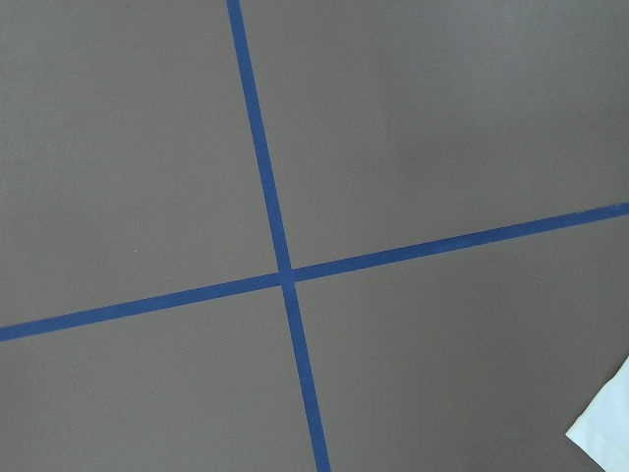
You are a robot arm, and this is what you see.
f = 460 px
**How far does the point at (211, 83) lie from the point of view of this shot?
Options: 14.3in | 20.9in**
14.3in

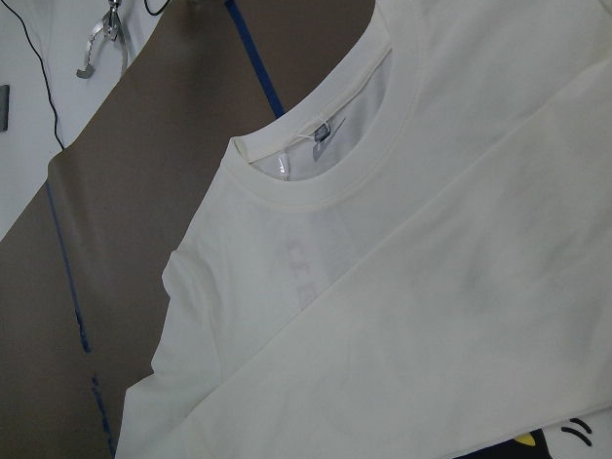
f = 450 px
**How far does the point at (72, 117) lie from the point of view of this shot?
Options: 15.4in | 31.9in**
31.9in

